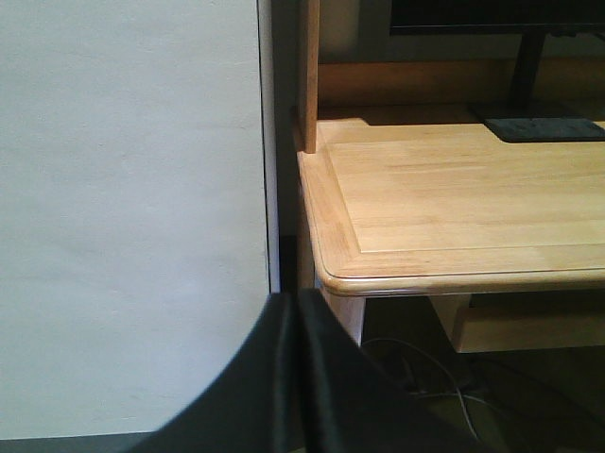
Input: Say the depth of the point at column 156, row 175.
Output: about 70.2 cm
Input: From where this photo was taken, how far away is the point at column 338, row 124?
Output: about 81.1 cm
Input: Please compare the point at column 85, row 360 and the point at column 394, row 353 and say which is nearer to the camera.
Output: the point at column 85, row 360
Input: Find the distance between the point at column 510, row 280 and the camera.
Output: about 45.1 cm
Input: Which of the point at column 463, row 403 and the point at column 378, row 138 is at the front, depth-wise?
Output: the point at column 378, row 138
